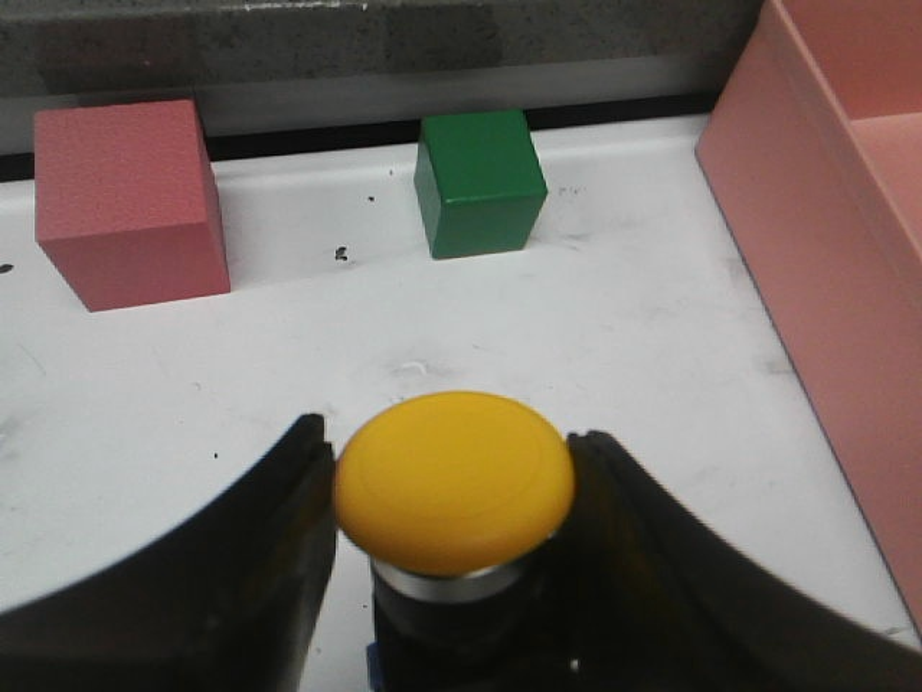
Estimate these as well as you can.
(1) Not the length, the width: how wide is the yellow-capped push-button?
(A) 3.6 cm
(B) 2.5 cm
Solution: A
